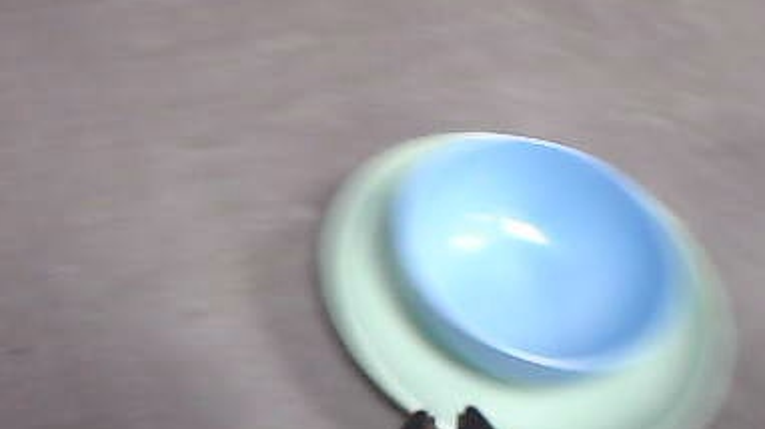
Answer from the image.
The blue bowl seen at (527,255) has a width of 14.4 cm.
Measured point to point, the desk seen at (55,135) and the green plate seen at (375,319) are 19.8 cm apart.
